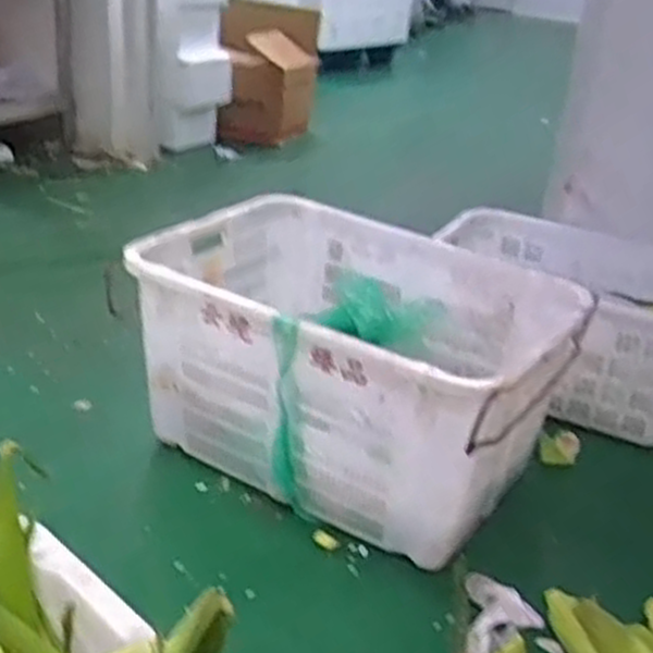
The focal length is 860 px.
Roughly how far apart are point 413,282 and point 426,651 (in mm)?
724

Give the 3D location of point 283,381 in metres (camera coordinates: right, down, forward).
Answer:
(-0.065, 0.083, 1.306)

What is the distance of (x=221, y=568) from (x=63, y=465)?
401 mm

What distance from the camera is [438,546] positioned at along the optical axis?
50.47 inches

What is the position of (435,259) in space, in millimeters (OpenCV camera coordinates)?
(204, -124, 1614)

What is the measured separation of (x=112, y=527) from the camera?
1349 mm

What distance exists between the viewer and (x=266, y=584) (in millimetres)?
1263

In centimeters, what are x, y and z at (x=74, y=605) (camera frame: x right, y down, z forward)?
(-21.4, 23.7, 73.1)

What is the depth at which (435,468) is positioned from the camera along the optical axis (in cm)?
121.9

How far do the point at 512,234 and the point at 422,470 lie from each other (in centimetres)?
96.5

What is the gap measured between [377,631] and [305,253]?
77.1 centimetres

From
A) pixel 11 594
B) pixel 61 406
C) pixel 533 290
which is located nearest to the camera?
pixel 11 594

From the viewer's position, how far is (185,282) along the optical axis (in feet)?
4.404

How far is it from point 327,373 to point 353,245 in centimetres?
47.5

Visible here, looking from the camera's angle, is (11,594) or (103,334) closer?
(11,594)

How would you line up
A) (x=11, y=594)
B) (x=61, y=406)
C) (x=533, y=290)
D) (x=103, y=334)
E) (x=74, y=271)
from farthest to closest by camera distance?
(x=74, y=271) → (x=103, y=334) → (x=61, y=406) → (x=533, y=290) → (x=11, y=594)

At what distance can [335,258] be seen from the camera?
1697 millimetres

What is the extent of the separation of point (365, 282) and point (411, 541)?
55.1 centimetres

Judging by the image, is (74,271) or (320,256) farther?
(74,271)

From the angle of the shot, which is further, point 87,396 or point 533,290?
point 87,396

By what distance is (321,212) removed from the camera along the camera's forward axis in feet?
5.435

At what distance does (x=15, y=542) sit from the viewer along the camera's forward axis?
0.726 meters

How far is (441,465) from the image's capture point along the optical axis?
121.1 cm
